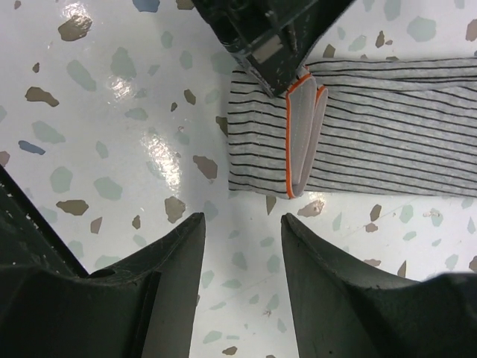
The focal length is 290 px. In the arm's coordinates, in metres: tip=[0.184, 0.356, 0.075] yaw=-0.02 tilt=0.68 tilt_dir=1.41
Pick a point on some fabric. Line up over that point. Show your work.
Fabric: pixel (396, 133)
Going straight down, the gripper lands at: (232, 191)
Error right in the picture: about 0.120 m
Error up in the picture: about 0.040 m
Picture right, in the arm's axes = (cos(yaw), sin(yaw)) = (cos(-0.02), sin(-0.02)) = (1.000, -0.020)
Picture up, in the arm's axes = (-sin(yaw), cos(yaw)) = (0.020, 1.000)
Move = error right * picture right + error up * picture up = 0.120 * (1.000, -0.020) + 0.040 * (0.020, 1.000) = (0.121, 0.038) m
Target = tip + move = (0.184, 0.356) + (0.121, 0.038) = (0.305, 0.394) m
Length of the move = sqrt(0.121^2 + 0.038^2) = 0.127 m
Already lined up (within 0.02 m)? 0.127 >= 0.02, so no
